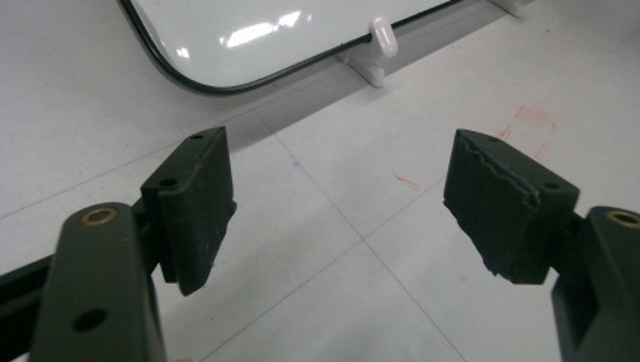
What's the depth of the spot at [141, 53] in this frame? A rough figure will do.
19cm
Relative to the camera, is the spot at [59, 270] farther off than the spot at [264, 168]? Answer yes or no.
No
Give me the direct distance from the spot at [59, 270] to the spot at [378, 230]. A rough figure will do.
12cm
Is the spot at [378, 230] further back in the scene than the spot at [338, 133]? Answer yes or no.
No
